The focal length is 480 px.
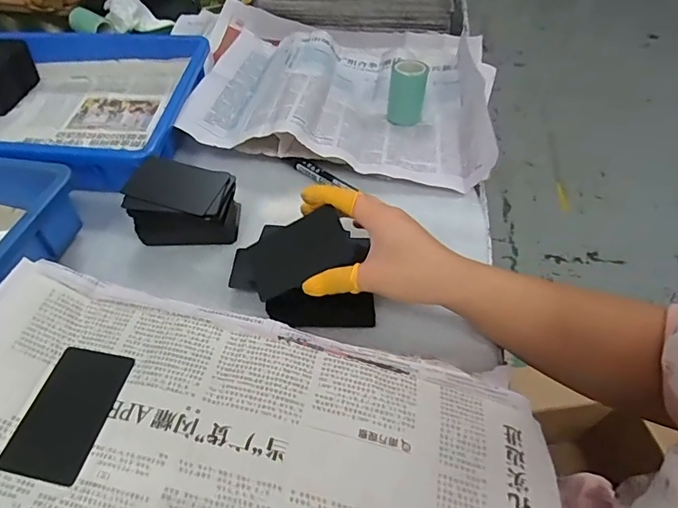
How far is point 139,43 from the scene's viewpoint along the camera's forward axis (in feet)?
1.953

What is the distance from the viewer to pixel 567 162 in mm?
1666

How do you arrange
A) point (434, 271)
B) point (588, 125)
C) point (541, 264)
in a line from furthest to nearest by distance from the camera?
point (588, 125), point (541, 264), point (434, 271)

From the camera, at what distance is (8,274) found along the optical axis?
34.8cm

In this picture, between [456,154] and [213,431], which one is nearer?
[213,431]

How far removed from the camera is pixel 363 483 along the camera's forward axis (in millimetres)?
281

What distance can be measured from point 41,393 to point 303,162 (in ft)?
1.059

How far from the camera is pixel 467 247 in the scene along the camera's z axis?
0.459m

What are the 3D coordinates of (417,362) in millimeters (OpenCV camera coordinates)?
(57, 79, 353)

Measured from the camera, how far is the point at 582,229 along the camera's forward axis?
150.2 centimetres

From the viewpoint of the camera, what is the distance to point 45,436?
0.285m

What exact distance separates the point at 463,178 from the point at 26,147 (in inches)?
17.11

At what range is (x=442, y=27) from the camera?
0.733 m

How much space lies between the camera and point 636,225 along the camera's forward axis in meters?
1.493

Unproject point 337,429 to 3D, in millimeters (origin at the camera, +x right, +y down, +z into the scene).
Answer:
(-1, 110, 299)

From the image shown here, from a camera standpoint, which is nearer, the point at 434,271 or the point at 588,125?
the point at 434,271

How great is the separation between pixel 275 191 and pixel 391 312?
0.185 metres

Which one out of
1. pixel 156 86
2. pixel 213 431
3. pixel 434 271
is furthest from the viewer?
pixel 156 86

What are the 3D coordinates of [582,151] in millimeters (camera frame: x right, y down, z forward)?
(823, -348, 1697)

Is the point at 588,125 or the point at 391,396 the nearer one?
the point at 391,396

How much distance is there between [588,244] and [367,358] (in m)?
1.328

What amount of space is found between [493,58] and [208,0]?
1.676 metres

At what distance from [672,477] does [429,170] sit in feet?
1.056
